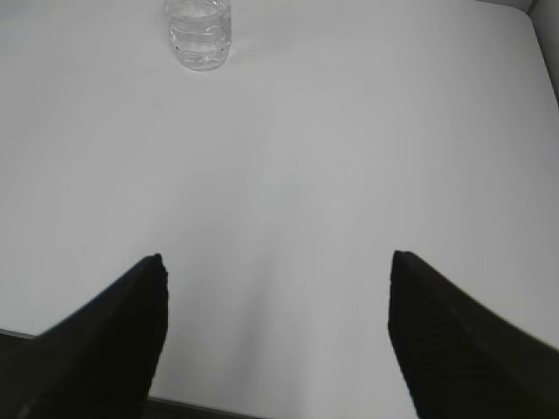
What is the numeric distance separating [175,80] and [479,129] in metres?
0.336

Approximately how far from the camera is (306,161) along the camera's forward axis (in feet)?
1.389

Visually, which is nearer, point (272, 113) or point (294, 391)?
point (294, 391)

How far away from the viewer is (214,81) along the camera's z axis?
18.73 inches

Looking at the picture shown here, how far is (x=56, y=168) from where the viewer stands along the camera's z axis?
0.391m

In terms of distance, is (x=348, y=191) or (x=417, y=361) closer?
(x=417, y=361)

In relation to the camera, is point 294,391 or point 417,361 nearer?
point 417,361

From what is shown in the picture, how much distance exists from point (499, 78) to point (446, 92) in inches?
3.12

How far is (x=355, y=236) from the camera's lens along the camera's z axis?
0.380 metres

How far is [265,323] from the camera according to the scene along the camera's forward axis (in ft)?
1.077

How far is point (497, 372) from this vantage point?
0.236ft

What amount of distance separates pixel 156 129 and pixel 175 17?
118mm

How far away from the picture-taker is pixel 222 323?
0.325 m

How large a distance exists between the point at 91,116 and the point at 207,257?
0.646 feet

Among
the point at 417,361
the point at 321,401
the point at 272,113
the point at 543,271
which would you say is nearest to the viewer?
the point at 417,361

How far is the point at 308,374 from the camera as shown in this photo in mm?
311

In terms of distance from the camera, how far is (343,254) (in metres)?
0.368

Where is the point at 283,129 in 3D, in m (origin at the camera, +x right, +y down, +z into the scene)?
(0.002, -0.067, 0.445)

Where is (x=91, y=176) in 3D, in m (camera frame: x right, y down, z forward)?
(-0.172, -0.015, 0.389)

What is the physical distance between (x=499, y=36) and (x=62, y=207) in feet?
1.853

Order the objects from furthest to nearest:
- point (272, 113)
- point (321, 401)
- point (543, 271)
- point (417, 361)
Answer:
point (272, 113)
point (543, 271)
point (321, 401)
point (417, 361)

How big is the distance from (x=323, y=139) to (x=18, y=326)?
1.008 ft

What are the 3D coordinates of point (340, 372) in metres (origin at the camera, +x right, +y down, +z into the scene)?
(0.043, 0.130, 0.314)
